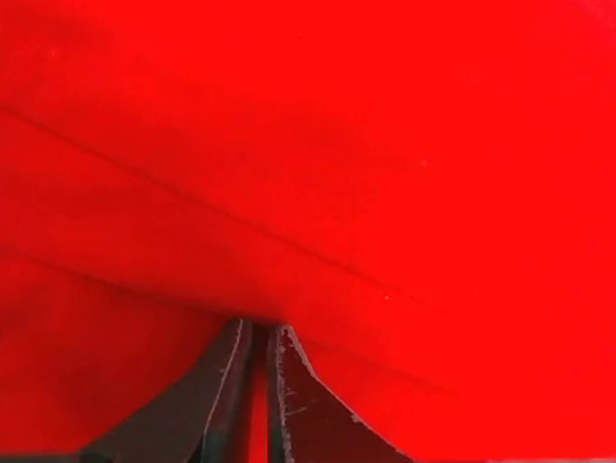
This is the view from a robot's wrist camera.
I'm wondering how far pixel x=169, y=201 is from pixel x=231, y=277. Report lengths in inches.
approx. 0.8 inches
What distance is pixel x=573, y=178 from the camera at, in inches?
approx. 6.2 inches
Which is the more distant of pixel x=144, y=441 and pixel x=573, y=158?
pixel x=573, y=158
Nearer to camera: pixel x=169, y=201, or pixel x=419, y=315?
pixel x=169, y=201
pixel x=231, y=277 further than 12 inches from cam
no
